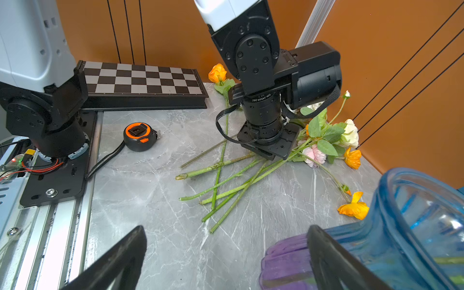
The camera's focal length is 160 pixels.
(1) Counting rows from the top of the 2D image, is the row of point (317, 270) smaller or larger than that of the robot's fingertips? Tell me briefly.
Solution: The row number is larger for point (317, 270).
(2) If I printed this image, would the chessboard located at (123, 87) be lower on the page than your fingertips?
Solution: No.
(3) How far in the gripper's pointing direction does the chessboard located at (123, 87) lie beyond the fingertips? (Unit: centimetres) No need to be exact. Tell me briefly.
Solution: Estimated 36 cm.
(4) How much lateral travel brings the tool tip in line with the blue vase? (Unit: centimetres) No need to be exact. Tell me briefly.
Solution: 10 cm right, more or less.
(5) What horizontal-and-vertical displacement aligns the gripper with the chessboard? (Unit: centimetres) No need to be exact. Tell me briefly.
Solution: 25 cm left and 2 cm up should do it.
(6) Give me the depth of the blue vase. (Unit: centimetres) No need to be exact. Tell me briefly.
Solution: Depth: 9 cm.
